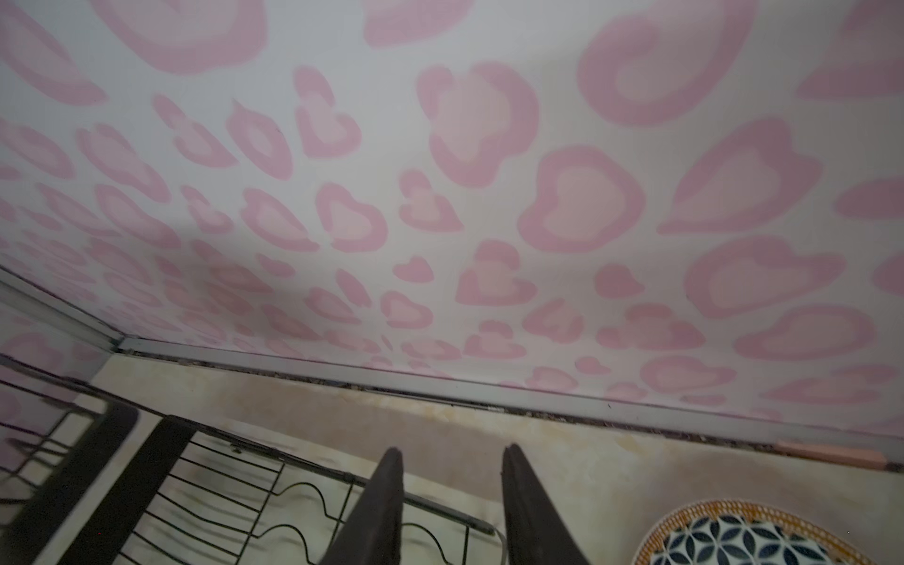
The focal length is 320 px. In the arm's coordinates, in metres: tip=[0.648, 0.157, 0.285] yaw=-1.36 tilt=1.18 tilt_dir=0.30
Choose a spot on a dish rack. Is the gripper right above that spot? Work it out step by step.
Dish rack: at (208, 497)
Spot straight below the gripper: (510, 538)
Offset right in the picture ≈ -0.346 m
Offset up in the picture ≈ 0.037 m
Picture right, in the arm's axes = (cos(yaw), sin(yaw)) = (cos(-1.36), sin(-1.36)) = (0.209, -0.978)
Picture up, in the arm's axes = (-sin(yaw), cos(yaw)) = (0.978, 0.209)
Move = offset right · picture right + offset up · picture up = -0.346 · (0.209, -0.978) + 0.037 · (0.978, 0.209) = (-0.036, 0.346) m
New position = tip + move = (0.648, 0.157) + (-0.036, 0.346) = (0.612, 0.503) m
Distance to move = √((-0.036)² + 0.346²) = 0.348 m
Lined up (within 0.02 m)? 0.348 ≥ 0.02, so no
